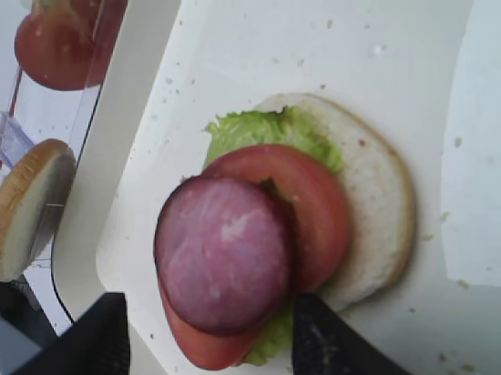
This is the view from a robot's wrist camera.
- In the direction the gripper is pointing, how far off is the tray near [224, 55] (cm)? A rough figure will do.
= 12
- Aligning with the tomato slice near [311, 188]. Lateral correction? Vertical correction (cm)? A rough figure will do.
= 3 to the right, 3 up
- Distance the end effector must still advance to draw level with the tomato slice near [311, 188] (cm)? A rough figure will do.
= 3
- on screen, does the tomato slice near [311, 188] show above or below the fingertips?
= above
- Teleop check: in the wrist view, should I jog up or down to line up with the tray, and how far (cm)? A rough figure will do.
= 6 up
